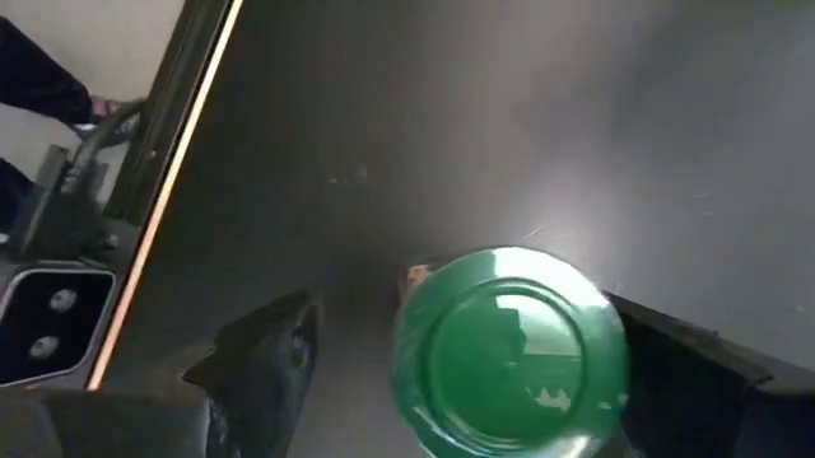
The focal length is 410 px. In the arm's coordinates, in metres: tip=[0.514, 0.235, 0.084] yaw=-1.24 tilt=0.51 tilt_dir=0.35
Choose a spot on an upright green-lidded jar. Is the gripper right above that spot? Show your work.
Upright green-lidded jar: at (511, 350)
Spot straight below the gripper: (451, 302)
Gap right in the image ≈ 0.006 m
Gap up in the image ≈ -0.007 m
Image right, in the arm's axes = (cos(yaw), sin(yaw)) = (cos(-1.24), sin(-1.24)) = (0.325, -0.946)
Image up, in the arm's axes = (-sin(yaw), cos(yaw)) = (0.946, 0.325)
Move = gap right × image right + gap up × image up = 0.006 × (0.325, -0.946) + (-0.007) × (0.946, 0.325) = (-0.005, -0.008) m
Target = tip + move = (0.514, 0.235) + (-0.005, -0.008) = (0.509, 0.227) m
Distance to move = √((-0.005)² + (-0.008)²) = 0.009 m
Lined up (within 0.02 m)? 0.009 < 0.02, so yes
